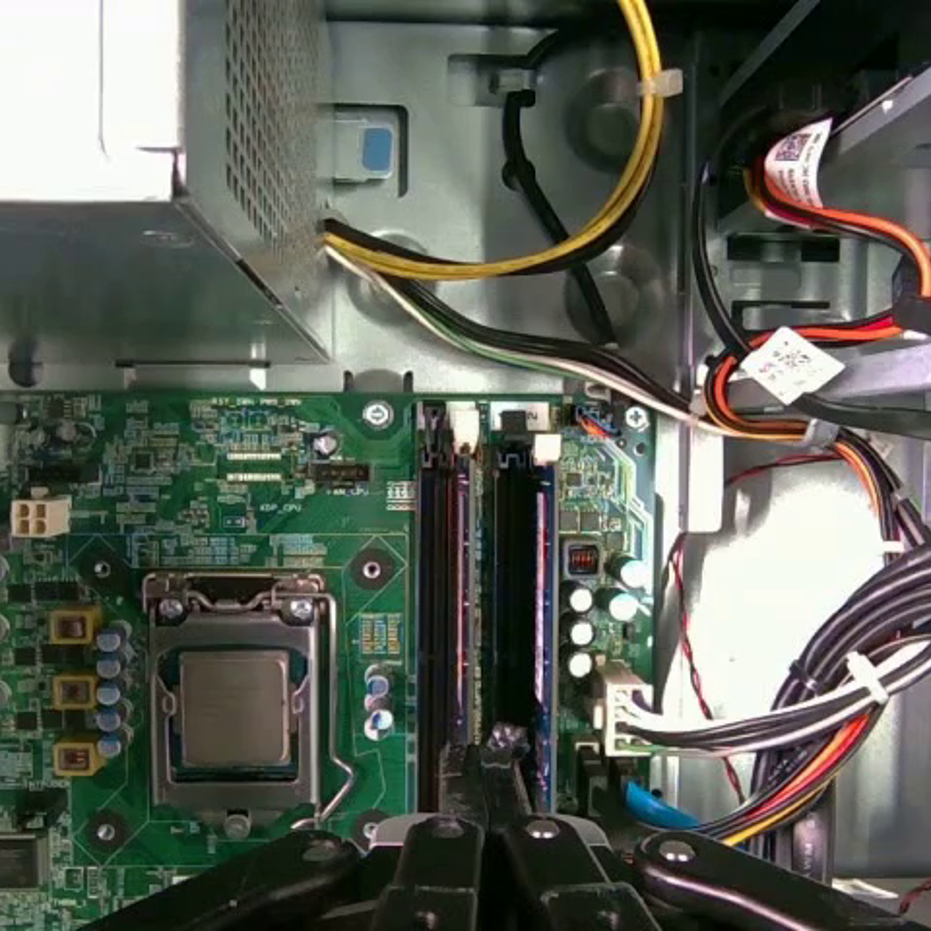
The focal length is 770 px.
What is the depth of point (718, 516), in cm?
22.5
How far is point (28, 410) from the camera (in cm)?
21.1
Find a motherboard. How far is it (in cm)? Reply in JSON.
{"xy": [144, 635], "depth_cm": 21.4}
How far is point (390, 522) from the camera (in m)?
0.216
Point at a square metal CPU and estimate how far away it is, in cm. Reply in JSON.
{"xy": [233, 689], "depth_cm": 21.0}
